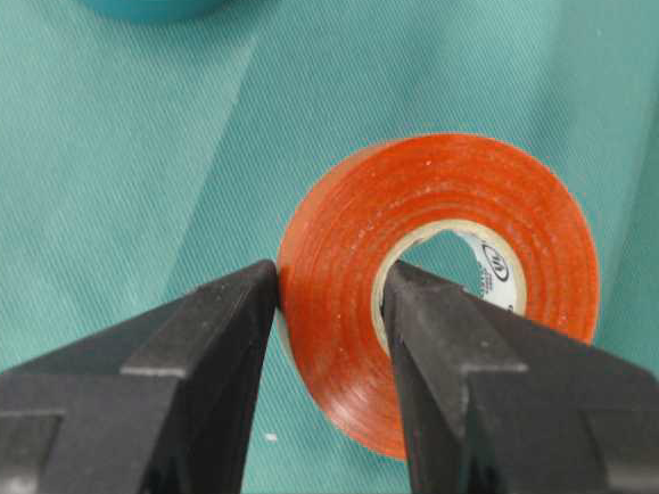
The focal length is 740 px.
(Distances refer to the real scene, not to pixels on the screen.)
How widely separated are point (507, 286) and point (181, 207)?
0.360 feet

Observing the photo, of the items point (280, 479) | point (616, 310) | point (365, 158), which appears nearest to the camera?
point (365, 158)

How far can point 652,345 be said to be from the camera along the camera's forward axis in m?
0.254

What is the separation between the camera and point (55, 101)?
0.751 ft

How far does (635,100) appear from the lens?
10.65 inches

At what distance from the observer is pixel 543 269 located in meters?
0.162

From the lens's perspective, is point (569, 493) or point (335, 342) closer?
point (569, 493)

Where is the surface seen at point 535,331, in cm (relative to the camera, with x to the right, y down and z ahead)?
(2.9, 1.2, 10.4)

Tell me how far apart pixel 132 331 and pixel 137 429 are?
0.028 metres

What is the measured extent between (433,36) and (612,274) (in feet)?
0.340

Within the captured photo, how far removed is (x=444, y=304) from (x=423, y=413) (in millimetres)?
19

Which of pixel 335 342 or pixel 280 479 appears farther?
pixel 280 479

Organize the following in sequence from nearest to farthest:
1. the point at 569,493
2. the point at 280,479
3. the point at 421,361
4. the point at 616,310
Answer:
the point at 569,493
the point at 421,361
the point at 280,479
the point at 616,310

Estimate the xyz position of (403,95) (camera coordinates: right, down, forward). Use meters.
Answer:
(0.025, -0.052, 0.253)

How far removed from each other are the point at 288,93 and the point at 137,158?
0.054 meters

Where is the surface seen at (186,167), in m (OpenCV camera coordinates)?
(-0.045, -0.025, 0.234)

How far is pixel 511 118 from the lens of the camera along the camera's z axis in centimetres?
25.9

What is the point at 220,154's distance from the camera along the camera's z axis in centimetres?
23.6

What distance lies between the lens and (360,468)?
22.8 cm

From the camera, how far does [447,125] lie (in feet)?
0.835

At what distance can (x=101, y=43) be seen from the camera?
0.235 metres

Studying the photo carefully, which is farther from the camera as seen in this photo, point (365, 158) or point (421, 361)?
point (365, 158)

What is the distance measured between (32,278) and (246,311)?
117 millimetres
